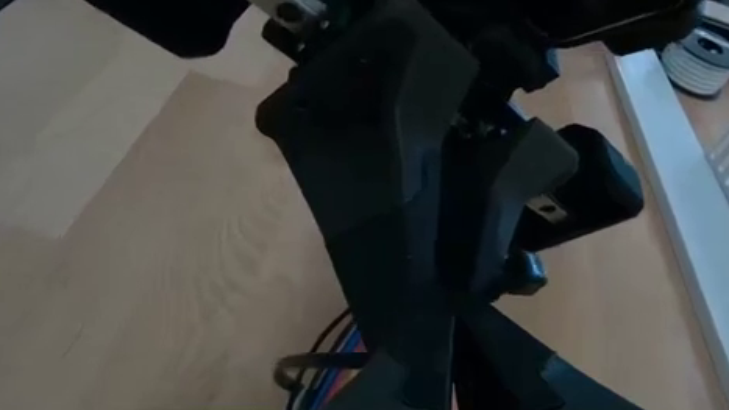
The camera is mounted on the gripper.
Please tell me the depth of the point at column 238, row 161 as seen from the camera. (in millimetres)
281 millimetres
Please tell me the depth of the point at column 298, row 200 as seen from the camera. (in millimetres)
271 millimetres
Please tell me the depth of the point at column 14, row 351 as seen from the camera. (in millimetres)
196 millimetres
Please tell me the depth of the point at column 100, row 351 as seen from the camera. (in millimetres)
201 millimetres
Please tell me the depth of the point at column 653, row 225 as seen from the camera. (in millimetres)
310 millimetres
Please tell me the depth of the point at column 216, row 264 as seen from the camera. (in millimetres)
236 millimetres
